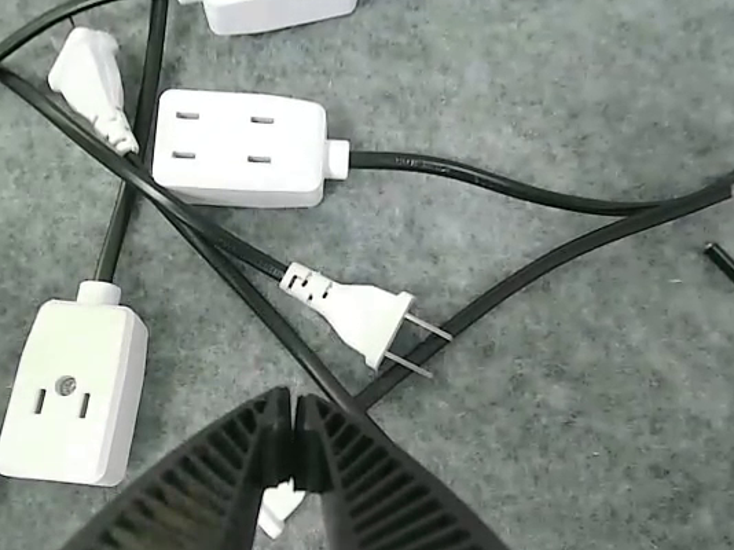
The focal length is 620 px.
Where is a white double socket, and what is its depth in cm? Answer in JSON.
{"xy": [242, 147], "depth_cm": 18.1}
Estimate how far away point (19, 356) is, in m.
0.191
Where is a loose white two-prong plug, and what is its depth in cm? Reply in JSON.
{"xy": [358, 312], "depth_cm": 18.1}
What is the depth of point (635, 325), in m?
0.190
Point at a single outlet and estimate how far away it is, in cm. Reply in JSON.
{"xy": [72, 391], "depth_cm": 17.1}
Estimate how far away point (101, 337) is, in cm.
17.3
